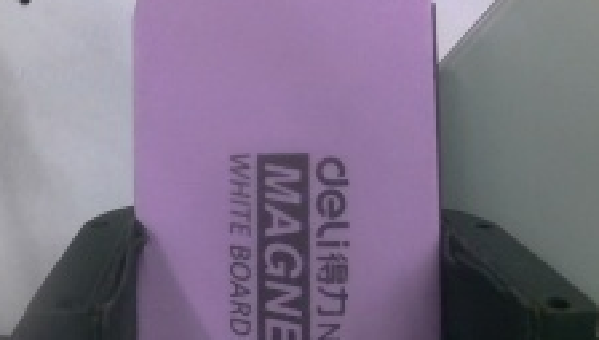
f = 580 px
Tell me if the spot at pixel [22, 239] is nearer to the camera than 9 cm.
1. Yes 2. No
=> 2
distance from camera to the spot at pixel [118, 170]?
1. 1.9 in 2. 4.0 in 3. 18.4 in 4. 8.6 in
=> 4
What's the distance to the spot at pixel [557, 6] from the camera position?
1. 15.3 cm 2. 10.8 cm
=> 2
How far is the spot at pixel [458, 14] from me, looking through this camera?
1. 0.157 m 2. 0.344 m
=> 2
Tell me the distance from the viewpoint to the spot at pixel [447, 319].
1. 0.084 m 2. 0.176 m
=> 1
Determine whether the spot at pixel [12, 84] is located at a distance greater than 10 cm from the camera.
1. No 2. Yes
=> 2
